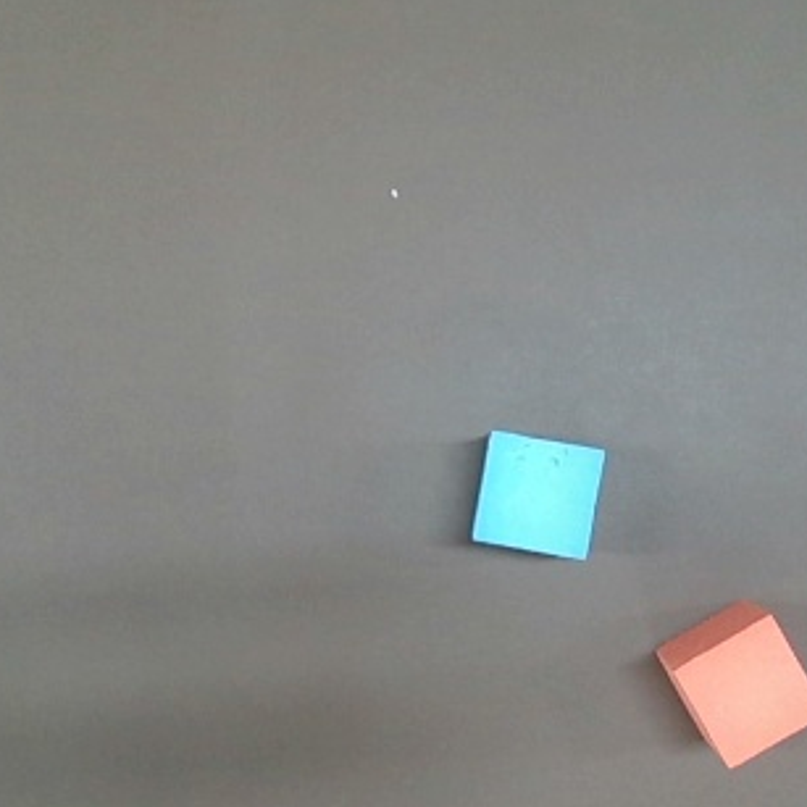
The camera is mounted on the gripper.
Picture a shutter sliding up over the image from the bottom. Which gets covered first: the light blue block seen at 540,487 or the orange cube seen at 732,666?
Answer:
the orange cube
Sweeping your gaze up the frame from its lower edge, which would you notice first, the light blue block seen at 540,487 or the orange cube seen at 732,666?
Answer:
the orange cube
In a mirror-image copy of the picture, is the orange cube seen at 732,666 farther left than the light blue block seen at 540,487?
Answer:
yes
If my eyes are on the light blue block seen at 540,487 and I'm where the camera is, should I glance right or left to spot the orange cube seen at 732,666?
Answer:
right
